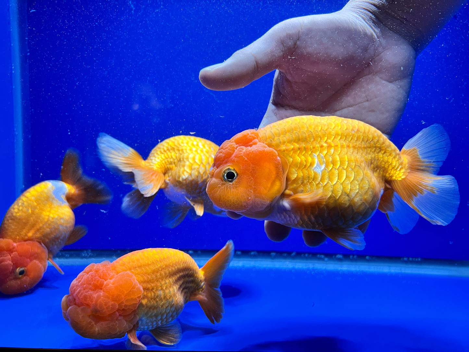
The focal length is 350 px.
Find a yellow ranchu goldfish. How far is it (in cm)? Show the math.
Location: (332, 178)
Edge pixels: (210, 172), (456, 183)
Span in pixels = √((456 − 210)² + (183 − 172)²) = 246 px
Real span ≈ 16.5 cm
Distance = focal length × real span ÷ span in pixels = 350 × 16.5 ÷ 246 = 23.5 cm
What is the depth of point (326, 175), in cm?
22.5
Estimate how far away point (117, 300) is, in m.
0.264
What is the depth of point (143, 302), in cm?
28.2
